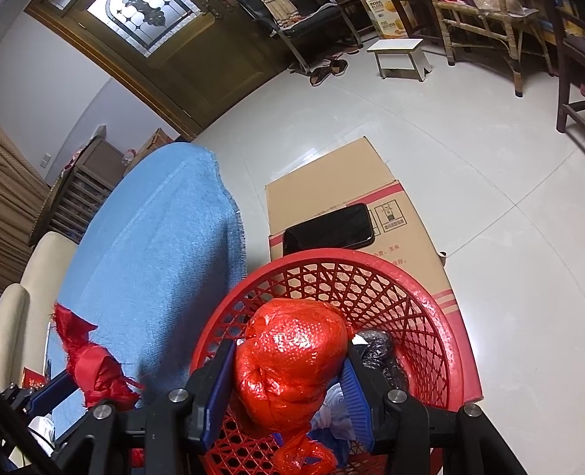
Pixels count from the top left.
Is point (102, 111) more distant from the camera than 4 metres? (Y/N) N
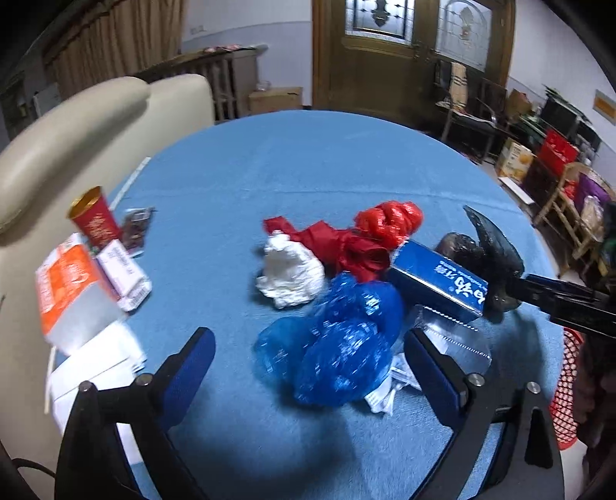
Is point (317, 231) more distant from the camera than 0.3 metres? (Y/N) N
